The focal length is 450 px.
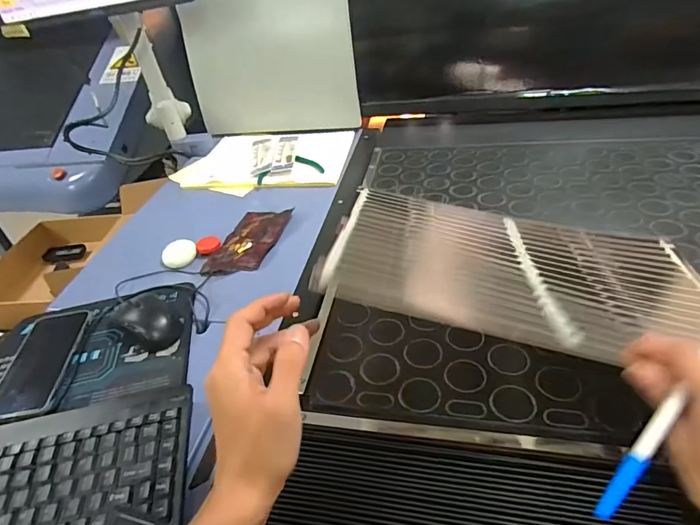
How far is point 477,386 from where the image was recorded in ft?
1.480

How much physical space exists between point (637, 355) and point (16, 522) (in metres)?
0.518

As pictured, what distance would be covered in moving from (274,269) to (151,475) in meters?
0.327

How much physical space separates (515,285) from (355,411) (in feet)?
0.665

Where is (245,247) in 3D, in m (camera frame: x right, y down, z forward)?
(-0.162, -0.022, 0.692)

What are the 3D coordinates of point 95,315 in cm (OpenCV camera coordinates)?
(-34.4, 7.2, 59.7)

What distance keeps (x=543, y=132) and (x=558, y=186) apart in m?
0.562

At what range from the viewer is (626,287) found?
481 mm

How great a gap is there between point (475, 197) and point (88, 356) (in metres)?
0.607

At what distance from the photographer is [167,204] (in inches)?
33.30

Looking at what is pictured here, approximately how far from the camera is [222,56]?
39.65 inches

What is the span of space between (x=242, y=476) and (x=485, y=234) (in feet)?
1.305

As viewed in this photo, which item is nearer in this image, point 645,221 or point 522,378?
point 522,378

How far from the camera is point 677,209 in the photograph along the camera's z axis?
2.159 ft

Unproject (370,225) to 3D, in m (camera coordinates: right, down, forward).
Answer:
(0.022, -0.040, 0.496)

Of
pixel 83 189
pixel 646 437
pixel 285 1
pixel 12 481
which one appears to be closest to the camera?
pixel 646 437

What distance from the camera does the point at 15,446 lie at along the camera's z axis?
1.363ft

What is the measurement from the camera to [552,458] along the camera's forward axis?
0.368 meters

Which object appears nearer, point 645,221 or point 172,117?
point 645,221

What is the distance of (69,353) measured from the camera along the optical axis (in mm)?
540

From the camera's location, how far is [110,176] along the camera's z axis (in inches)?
59.79

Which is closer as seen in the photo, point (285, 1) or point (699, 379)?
point (699, 379)

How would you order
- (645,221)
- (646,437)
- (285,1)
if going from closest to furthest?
(646,437) → (645,221) → (285,1)
